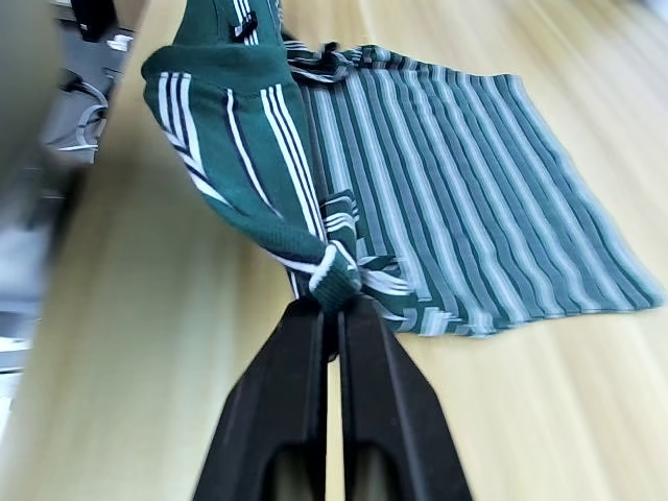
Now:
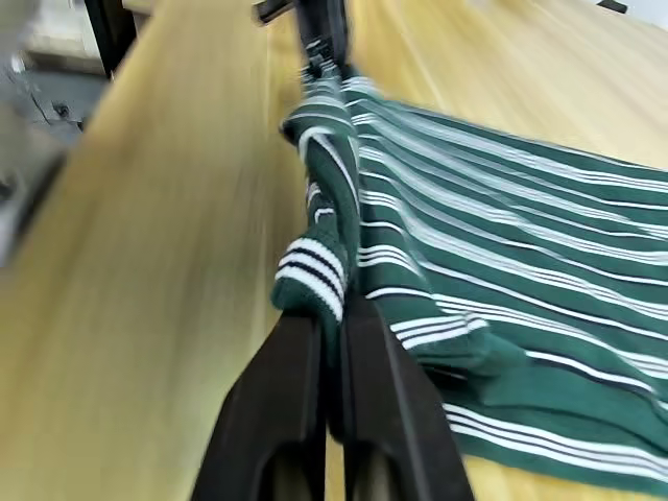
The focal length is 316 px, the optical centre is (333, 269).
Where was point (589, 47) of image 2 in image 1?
[537, 29]
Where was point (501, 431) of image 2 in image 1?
hidden
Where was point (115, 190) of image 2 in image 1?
[108, 185]
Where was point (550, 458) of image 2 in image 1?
hidden
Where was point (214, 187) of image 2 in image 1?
[187, 180]
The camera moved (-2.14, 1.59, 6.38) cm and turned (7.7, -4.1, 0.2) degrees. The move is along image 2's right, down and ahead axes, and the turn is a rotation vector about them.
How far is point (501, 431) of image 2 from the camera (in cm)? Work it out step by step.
In image 1: hidden, so can't triangulate
Estimated depth ≈ 12.9 cm
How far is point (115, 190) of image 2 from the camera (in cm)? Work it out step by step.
In image 1: (108, 185)
Lens distortion: small
Without the rotation = (108, 185) rotated by (-7.7, 4.1, -0.2) degrees = (145, 233)
Shift in y = 233 − 190 = 43 px
Pixels from centre = 233 − 269 = -36 px
Depth = (focal length × move down − pixels from centre × move ahead) / shift = (316 × 1.59 − (-36) × 6.38) / 43 = (502.44 − (-229.68)) / 43 = 732.12 / 43 = 17.0 cm
